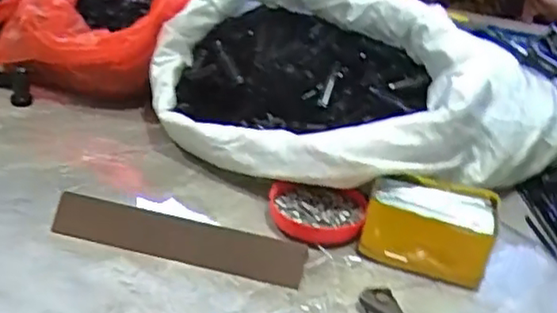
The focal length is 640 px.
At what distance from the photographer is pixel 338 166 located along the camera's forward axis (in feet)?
1.92

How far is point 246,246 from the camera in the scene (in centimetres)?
52.9

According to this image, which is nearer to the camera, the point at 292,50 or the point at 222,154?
the point at 222,154

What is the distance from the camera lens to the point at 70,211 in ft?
1.78

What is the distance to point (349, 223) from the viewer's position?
1.888 ft

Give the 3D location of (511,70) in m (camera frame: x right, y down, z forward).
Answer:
(0.259, -0.096, 0.709)

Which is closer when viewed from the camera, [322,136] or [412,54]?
[322,136]

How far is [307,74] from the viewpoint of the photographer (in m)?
0.74

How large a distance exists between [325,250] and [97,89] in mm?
363

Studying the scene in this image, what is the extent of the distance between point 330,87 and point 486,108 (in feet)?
0.58

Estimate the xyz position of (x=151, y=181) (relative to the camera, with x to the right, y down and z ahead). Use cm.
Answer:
(-13.1, 2.5, 65.6)

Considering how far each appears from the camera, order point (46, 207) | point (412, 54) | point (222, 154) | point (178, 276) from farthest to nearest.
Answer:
point (412, 54) > point (222, 154) > point (46, 207) > point (178, 276)

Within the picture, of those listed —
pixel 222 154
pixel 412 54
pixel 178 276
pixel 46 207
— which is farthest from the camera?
pixel 412 54

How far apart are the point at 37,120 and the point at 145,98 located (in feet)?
0.42

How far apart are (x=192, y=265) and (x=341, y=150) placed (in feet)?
0.56

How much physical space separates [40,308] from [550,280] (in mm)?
430

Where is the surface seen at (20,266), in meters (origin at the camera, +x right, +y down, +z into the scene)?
(-0.204, 0.087, 0.500)

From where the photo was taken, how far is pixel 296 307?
1.624 ft

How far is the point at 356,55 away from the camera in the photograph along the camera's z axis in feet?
2.55

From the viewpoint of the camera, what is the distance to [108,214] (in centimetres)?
54.0

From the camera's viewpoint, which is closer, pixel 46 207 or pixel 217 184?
pixel 46 207

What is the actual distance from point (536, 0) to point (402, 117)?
3.332 feet

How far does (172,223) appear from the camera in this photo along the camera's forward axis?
53.6 cm
